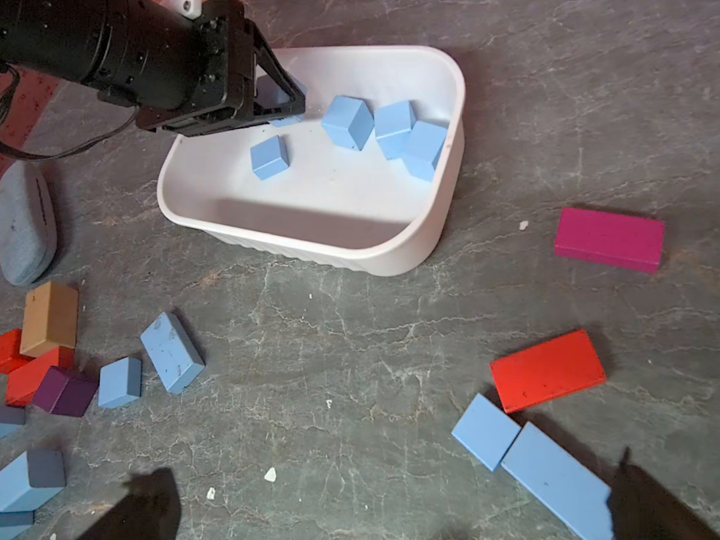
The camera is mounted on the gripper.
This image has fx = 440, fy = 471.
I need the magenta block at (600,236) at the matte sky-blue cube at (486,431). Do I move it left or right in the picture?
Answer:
Left.
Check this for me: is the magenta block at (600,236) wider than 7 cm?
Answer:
No.
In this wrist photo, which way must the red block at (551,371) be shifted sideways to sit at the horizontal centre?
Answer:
Left.
